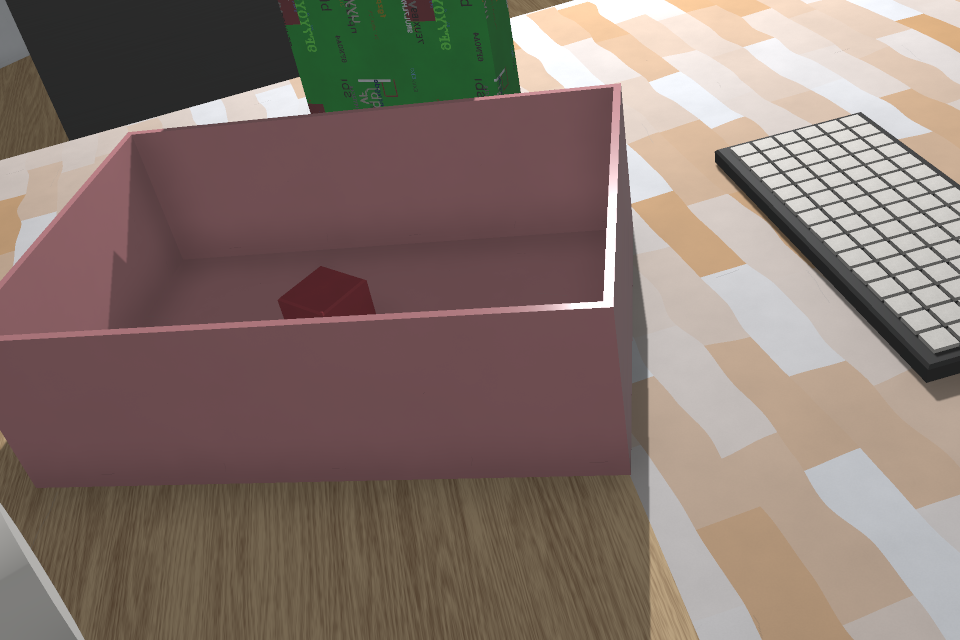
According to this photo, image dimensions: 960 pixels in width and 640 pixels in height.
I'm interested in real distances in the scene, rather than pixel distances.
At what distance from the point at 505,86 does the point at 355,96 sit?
5.49 inches

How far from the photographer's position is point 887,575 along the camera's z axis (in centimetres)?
48.8

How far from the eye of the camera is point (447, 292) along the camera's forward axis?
2.413ft

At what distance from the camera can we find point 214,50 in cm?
201.8

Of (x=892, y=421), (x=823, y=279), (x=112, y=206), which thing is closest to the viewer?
(x=892, y=421)

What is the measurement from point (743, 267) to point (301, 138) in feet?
1.114

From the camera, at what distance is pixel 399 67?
0.860 m

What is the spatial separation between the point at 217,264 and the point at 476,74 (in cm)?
26.8

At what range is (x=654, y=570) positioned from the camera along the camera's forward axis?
0.512 metres

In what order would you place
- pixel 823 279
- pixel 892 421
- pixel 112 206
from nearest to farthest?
pixel 892 421, pixel 823 279, pixel 112 206

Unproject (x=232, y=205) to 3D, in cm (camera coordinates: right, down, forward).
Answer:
(-19.8, -9.2, 79.7)

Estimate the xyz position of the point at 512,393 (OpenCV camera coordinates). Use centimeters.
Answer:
(1.8, 4.0, 54.0)

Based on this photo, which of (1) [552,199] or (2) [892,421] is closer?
(2) [892,421]

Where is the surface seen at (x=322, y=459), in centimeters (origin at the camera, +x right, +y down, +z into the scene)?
(-9.3, 8.3, 59.1)

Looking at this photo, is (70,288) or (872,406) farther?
(70,288)

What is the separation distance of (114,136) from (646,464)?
76.2 centimetres

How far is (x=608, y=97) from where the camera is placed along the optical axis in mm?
700

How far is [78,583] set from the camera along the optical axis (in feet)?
1.870

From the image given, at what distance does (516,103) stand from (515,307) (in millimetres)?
252

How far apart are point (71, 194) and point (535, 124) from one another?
1.691 ft

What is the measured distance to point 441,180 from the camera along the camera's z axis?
0.759 metres

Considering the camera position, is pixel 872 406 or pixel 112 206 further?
pixel 112 206

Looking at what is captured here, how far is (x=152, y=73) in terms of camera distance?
2006 mm
